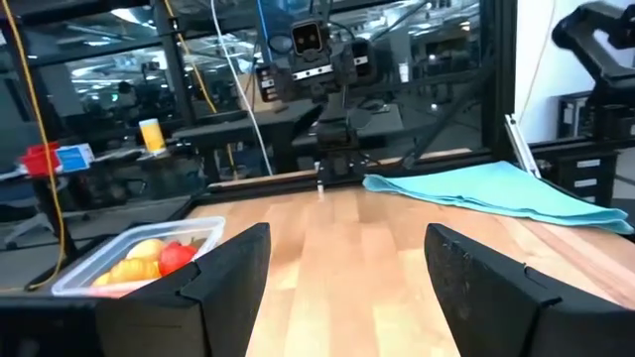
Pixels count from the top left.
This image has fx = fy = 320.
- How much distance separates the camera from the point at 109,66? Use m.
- ~3.422 metres
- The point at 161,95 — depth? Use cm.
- ~354.2 centimetres
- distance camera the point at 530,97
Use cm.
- ~297.9 centimetres
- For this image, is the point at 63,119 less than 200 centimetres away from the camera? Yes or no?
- No
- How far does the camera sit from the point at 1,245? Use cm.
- ~295.2 centimetres
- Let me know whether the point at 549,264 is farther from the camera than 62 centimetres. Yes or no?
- No
